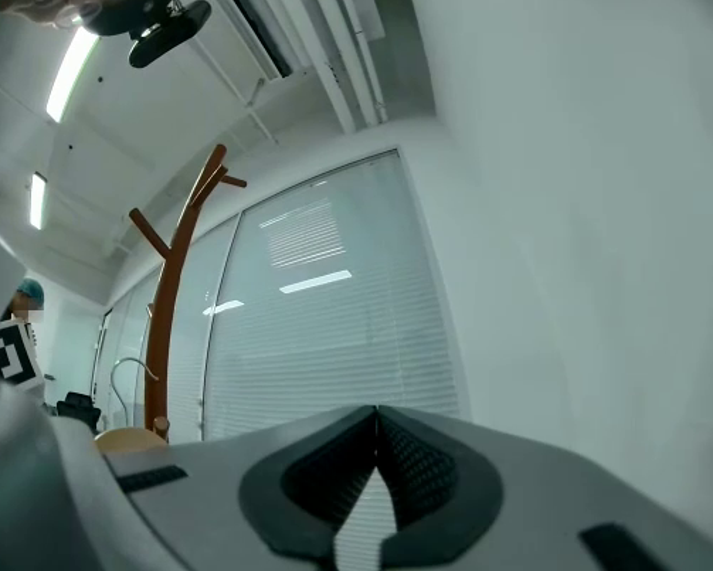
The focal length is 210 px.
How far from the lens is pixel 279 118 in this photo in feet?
6.278

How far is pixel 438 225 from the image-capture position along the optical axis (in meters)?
0.755

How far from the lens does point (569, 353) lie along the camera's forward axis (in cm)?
38.2

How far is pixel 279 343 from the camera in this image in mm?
762

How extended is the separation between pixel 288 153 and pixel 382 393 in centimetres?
184.3

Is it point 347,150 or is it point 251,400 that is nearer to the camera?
point 251,400

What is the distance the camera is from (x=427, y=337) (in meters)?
0.590

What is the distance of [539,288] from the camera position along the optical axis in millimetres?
514

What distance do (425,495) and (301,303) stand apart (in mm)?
795

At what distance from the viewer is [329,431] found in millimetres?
73

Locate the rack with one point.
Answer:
(166, 309)

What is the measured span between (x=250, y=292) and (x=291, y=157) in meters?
1.168

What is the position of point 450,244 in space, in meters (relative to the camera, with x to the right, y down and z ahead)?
(0.324, -0.148, 0.702)

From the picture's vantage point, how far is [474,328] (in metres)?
0.548

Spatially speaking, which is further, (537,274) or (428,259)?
(428,259)

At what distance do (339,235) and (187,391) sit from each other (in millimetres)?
1036

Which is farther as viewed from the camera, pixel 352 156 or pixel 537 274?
pixel 352 156

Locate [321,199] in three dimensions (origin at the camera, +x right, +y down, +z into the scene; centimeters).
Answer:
(-19.2, -46.1, 111.2)
